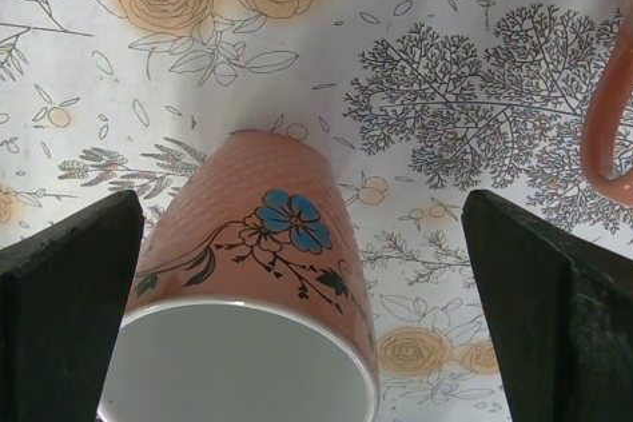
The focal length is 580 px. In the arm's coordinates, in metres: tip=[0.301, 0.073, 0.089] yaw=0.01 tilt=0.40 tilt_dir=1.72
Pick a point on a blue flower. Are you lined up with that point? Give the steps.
Blue flower: at (289, 215)
Going straight down, the gripper lands at: (315, 77)
Error right in the image ≈ -0.004 m
Error up in the image ≈ -0.017 m
Image right, in the arm's axes = (cos(yaw), sin(yaw)) = (cos(0.01), sin(0.01)) = (1.000, 0.010)
Image up, in the arm's axes = (-sin(yaw), cos(yaw)) = (-0.010, 1.000)
Move = error right × image right + error up × image up = -0.004 × (1.000, 0.010) + (-0.017) × (-0.010, 1.000) = (-0.004, -0.017) m
New position = tip + move = (0.301, 0.073) + (-0.004, -0.017) = (0.297, 0.056) m
Length of the move = √((-0.004)² + (-0.017)²) = 0.017 m
Lined up (within 0.02 m)? 0.017 < 0.02, so yes
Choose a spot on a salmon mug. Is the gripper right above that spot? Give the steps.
Salmon mug: at (246, 357)
Going straight down, the gripper lands at: (315, 77)
Error right in the image ≈ -0.015 m
Error up in the image ≈ -0.049 m
Image right, in the arm's axes = (cos(yaw), sin(yaw)) = (cos(0.01), sin(0.01)) = (1.000, 0.010)
Image up, in the arm's axes = (-sin(yaw), cos(yaw)) = (-0.010, 1.000)
Move = error right × image right + error up × image up = -0.015 × (1.000, 0.010) + (-0.049) × (-0.010, 1.000) = (-0.015, -0.049) m
New position = tip + move = (0.301, 0.073) + (-0.015, -0.049) = (0.286, 0.024) m
Length of the move = √((-0.015)² + (-0.049)²) = 0.051 m
Lined up (within 0.02 m)? 0.051 ≥ 0.02, so no
